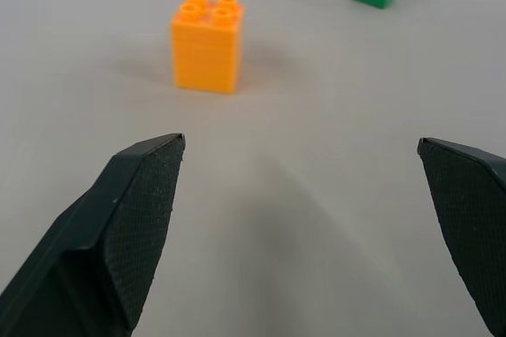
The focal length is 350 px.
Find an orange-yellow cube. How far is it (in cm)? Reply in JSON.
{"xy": [204, 25], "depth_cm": 17.3}
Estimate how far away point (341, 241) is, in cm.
12.9
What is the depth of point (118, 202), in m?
0.06
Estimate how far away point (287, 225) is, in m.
0.13
